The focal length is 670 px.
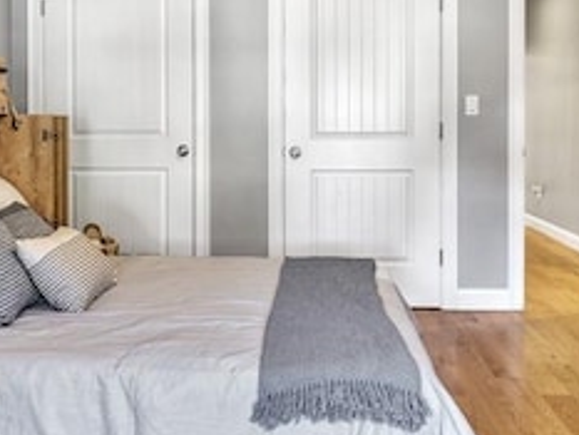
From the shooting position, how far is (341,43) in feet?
12.5

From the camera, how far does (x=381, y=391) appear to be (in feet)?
5.43

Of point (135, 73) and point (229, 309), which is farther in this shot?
point (135, 73)

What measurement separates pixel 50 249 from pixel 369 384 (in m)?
1.11

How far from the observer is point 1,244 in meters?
2.08

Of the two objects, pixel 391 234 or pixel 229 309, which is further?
pixel 391 234

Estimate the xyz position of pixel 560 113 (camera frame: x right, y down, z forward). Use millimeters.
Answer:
(2434, -965, 6047)

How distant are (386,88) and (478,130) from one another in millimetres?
576

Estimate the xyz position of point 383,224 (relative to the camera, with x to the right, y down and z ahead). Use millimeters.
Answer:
(543, 24, 3930)

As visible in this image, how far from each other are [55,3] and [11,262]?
2305mm

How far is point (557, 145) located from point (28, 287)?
527 centimetres

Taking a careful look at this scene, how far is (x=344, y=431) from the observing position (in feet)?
5.43

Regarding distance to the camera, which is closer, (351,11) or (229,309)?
(229,309)

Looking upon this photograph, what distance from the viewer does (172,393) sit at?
1.69 metres

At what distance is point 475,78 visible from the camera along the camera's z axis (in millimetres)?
3811

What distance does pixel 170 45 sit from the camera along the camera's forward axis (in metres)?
3.84

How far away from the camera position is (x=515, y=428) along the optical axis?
8.31ft

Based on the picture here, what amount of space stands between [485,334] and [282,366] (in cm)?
215

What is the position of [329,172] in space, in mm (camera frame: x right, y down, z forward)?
(228, -277, 3906)

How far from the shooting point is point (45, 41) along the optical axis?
3.87m

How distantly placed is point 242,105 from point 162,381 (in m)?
2.42
